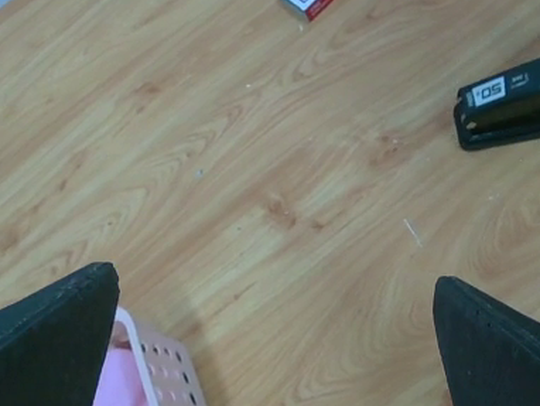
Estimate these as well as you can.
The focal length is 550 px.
Q: How far does the camera sit from the spot at 194,378?
A: Close to 0.372 m.
Q: How far does the camera sit from the spot at 297,337?
A: Close to 0.369 m.
Q: How far does the camera sit from the spot at 330,89?
A: Close to 0.427 m.
Q: How far does the camera sit from the spot at 231,174?
A: Close to 0.432 m.
Q: How far does the camera sit from the spot at 445,270?
A: Close to 0.349 m.
Q: How far does the camera sit from the spot at 306,242?
A: Close to 0.391 m.
Q: I need to know if the spot at 324,276 is closer than 0.2 m to the camera. Write 1 for yes and 0 for no.
A: 0
